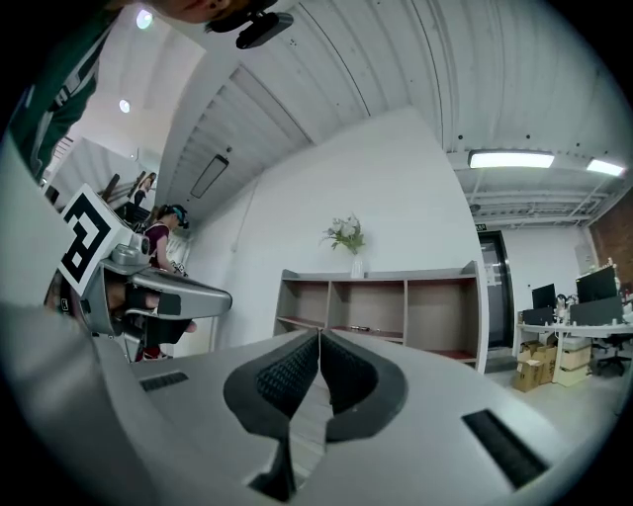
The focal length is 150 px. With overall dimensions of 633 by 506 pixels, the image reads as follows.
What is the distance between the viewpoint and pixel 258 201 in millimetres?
1700

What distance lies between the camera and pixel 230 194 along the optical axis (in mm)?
2533

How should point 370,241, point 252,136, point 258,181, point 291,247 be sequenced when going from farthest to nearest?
point 258,181, point 252,136, point 291,247, point 370,241

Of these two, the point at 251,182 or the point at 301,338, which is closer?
the point at 301,338

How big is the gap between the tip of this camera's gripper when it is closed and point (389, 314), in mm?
652

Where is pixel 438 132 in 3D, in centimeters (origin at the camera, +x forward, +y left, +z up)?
(116.9, -138.3, 138.2)

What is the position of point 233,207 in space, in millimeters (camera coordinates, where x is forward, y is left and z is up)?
(2141, 1352, 719)

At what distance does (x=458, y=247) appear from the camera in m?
0.54

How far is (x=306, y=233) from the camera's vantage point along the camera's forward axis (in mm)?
1076

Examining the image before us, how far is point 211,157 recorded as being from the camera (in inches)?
69.13

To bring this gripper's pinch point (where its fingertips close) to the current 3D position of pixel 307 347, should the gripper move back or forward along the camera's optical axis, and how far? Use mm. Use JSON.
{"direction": "back", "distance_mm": 18}

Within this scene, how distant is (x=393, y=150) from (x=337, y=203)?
1.932 feet

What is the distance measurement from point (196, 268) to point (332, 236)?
113.83 inches

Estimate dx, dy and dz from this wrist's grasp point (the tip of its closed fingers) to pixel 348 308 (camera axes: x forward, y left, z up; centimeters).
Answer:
(62.2, -15.9, -23.7)

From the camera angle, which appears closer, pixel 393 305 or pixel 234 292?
pixel 393 305

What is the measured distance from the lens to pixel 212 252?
6.754 ft

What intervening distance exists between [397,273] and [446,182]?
2.000 ft

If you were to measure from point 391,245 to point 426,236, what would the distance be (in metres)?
0.18

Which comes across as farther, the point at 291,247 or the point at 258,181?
the point at 258,181

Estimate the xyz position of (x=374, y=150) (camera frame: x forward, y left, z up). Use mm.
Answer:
(1007, -436, 801)

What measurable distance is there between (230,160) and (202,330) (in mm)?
2426

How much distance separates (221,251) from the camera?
1855mm

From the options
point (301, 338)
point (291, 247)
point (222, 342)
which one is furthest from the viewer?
point (222, 342)

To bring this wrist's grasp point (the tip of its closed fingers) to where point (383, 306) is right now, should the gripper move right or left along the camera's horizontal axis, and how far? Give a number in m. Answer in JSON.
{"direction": "right", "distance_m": 0.307}

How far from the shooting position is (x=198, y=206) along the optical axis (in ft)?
9.32

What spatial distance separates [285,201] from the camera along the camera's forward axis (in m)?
1.38

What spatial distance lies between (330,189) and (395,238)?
25.06 inches
